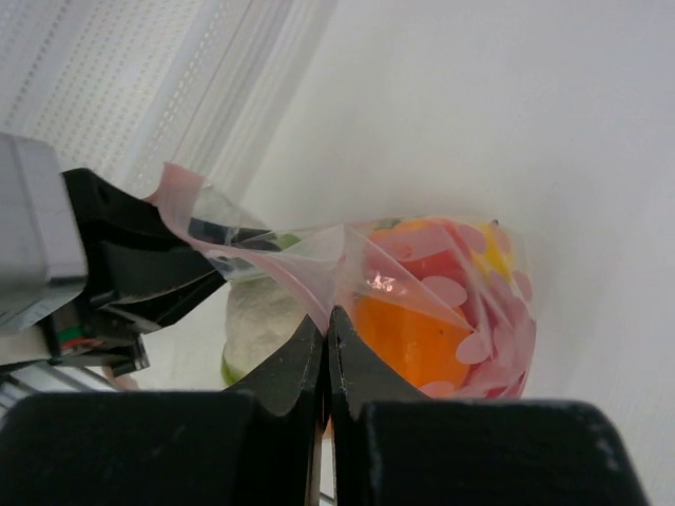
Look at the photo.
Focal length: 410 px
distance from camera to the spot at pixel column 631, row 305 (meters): 0.374
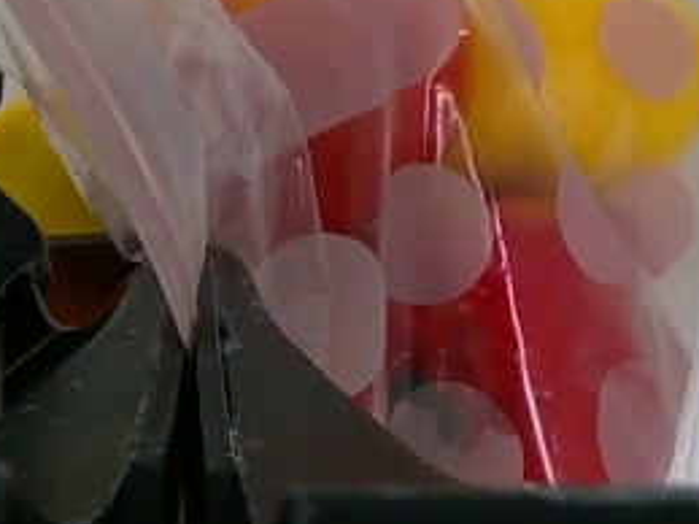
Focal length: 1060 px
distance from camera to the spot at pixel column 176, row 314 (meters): 0.117
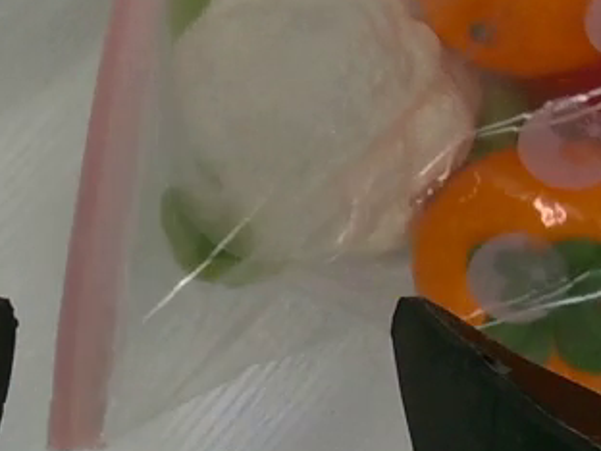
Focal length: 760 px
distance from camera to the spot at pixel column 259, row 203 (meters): 0.230
